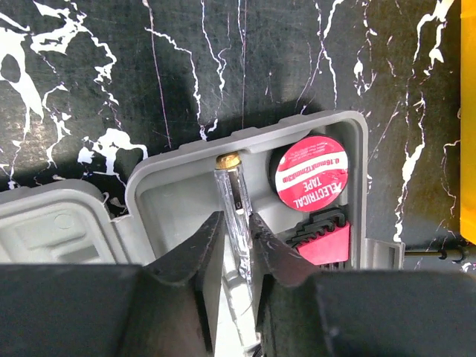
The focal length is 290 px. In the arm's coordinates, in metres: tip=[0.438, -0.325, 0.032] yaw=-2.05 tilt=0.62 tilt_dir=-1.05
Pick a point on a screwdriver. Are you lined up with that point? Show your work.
Screwdriver: at (232, 190)
Where the gripper would land if lowered straight down: (232, 215)
Offset right in the picture ≈ 0.000 m
Offset up in the picture ≈ 0.016 m
Picture right, in the arm's axes = (cos(yaw), sin(yaw)) = (cos(-2.05), sin(-2.05)) = (-0.461, -0.887)
Picture up, in the arm's axes = (-sin(yaw), cos(yaw)) = (0.887, -0.461)
Move = offset right × picture right + offset up × picture up = 0.000 × (-0.461, -0.887) + 0.016 × (0.887, -0.461) = (0.014, -0.007) m
New position = tip + move = (0.438, -0.325) + (0.014, -0.007) = (0.452, -0.332) m
Length of the move = √(0.014² + (-0.007)²) = 0.016 m
Lined up (within 0.02 m)? 0.016 < 0.02, so yes
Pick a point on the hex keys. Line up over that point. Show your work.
Hex keys: at (320, 238)
Where the gripper would land if lowered straight down: (232, 215)
Offset right in the picture ≈ 0.054 m
Offset up in the picture ≈ -0.022 m
Picture right, in the arm's axes = (cos(yaw), sin(yaw)) = (cos(-2.05), sin(-2.05)) = (-0.461, -0.887)
Picture up, in the arm's axes = (-sin(yaw), cos(yaw)) = (0.887, -0.461)
Move = offset right × picture right + offset up × picture up = 0.054 × (-0.461, -0.887) + (-0.022) × (0.887, -0.461) = (-0.044, -0.038) m
New position = tip + move = (0.438, -0.325) + (-0.044, -0.038) = (0.394, -0.363) m
Length of the move = √((-0.044)² + (-0.038)²) = 0.058 m
Lined up already (within 0.02 m)? 0.058 ≥ 0.02, so no
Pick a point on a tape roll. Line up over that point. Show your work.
Tape roll: at (311, 177)
Where the gripper would land if lowered straight down: (232, 215)
Offset right in the picture ≈ 0.040 m
Offset up in the picture ≈ 0.020 m
Picture right, in the arm's axes = (cos(yaw), sin(yaw)) = (cos(-2.05), sin(-2.05)) = (-0.461, -0.887)
Picture up, in the arm's axes = (-sin(yaw), cos(yaw)) = (0.887, -0.461)
Move = offset right × picture right + offset up × picture up = 0.040 × (-0.461, -0.887) + 0.020 × (0.887, -0.461) = (-0.001, -0.045) m
New position = tip + move = (0.438, -0.325) + (-0.001, -0.045) = (0.437, -0.370) m
Length of the move = √((-0.001)² + (-0.045)²) = 0.045 m
Lined up already (within 0.02 m)? 0.045 ≥ 0.02, so no
